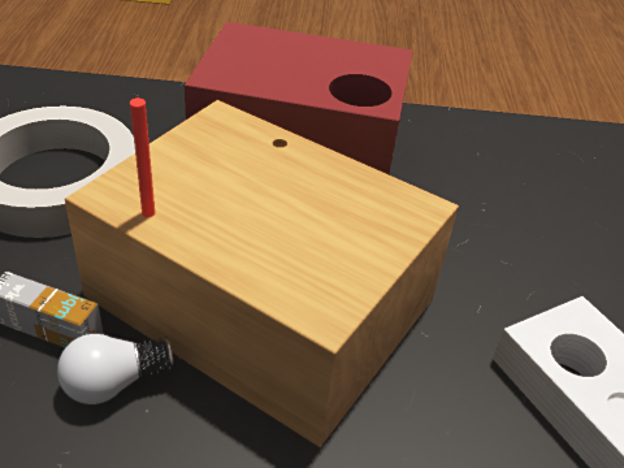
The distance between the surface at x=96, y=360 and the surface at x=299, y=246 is 10.6 cm.
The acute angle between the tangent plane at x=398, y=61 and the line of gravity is 90 deg.
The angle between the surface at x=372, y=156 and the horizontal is 90 deg.
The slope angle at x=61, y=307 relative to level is 0 deg.
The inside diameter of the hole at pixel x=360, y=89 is 3.9 cm.
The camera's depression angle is 42 deg.
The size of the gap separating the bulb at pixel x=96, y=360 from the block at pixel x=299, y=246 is 0.5 cm.
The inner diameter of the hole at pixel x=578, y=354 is 2.7 cm.
